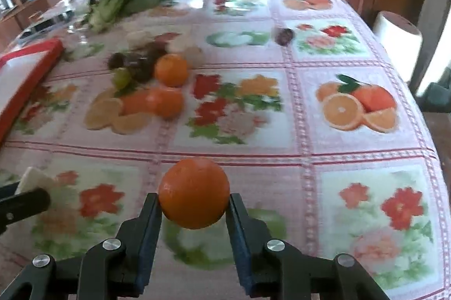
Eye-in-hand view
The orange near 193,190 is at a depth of 0.102 m.
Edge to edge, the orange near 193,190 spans 0.033 m.
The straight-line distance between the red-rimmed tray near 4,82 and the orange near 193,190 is 0.466 m.
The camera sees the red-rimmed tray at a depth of 0.354 m.
